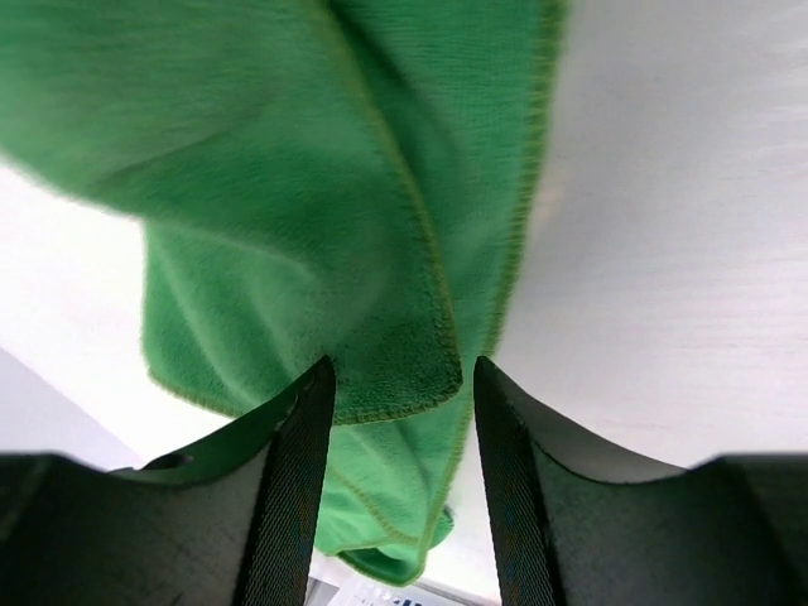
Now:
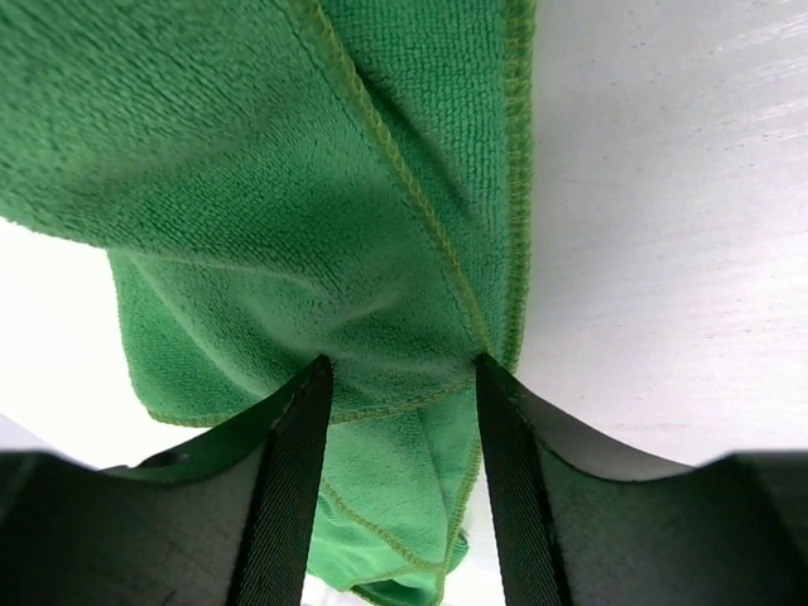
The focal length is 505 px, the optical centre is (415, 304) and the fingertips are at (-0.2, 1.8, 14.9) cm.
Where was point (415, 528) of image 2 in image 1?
[394, 498]
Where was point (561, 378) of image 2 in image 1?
[553, 372]
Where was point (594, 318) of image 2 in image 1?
[588, 317]
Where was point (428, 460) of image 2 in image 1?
[414, 436]
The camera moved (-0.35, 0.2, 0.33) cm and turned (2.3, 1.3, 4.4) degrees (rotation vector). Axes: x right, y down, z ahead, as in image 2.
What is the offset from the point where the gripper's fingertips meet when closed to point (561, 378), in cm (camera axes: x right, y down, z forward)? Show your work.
In image 1: (553, 372)
Lens distortion: small
Without the rotation = (553, 372) rotated by (-2.3, -1.3, -4.4) degrees = (547, 382)
Parallax in x = 547 − 561 = -14 px
Pixels from centre = 547 − 415 = 132 px
Depth = (focal length × move right − pixels from centre × move ahead) ÷ parallax = (505 × (-0.35) − 132 × 0.33) ÷ (-14) = (-176.75 − 43.56) ÷ (-14) = -220.31 ÷ (-14) = 15.7 cm
Right of the camera = (x − centre x) × depth ÷ focal length = (561 − 415) × 15.7 ÷ 505 = 4.5 cm
Down from the camera = (y − centre y) × depth ÷ focal length = (378 − 304) × 15.7 ÷ 505 = 2.3 cm
Offset = (right, down, depth) − fingertips = (4.5, 2.3, 15.7) − (-0.2, 1.8, 14.9) = (4.7, 0.5, 0.8) cm
Between the fingers? maybe
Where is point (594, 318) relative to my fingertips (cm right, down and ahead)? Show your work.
In image 1: (588, 317)
Lens distortion: small
Without the rotation = (588, 317) rotated by (-2.3, -1.3, -4.4) degrees = (577, 324)
Parallax in x = 577 − 594 = -17 px
Pixels from centre = 577 − 415 = 162 px
Depth = (focal length × move right − pixels from centre × move ahead) ÷ parallax = (505 × (-0.35) − 162 × 0.33) ÷ (-17) = (-176.75 − 53.46) ÷ (-17) = -230.21 ÷ (-17) = 13.5 cm
Right of the camera = (x − centre x) × depth ÷ focal length = (594 − 415) × 13.5 ÷ 505 = 4.8 cm
Down from the camera = (y − centre y) × depth ÷ focal length = (318 − 304) × 13.5 ÷ 505 = 0.4 cm
Offset = (right, down, depth) − fingertips = (4.8, 0.4, 13.5) − (-0.2, 1.8, 14.9) = (5.0, -1.4, -1.4) cm
Between the fingers? no
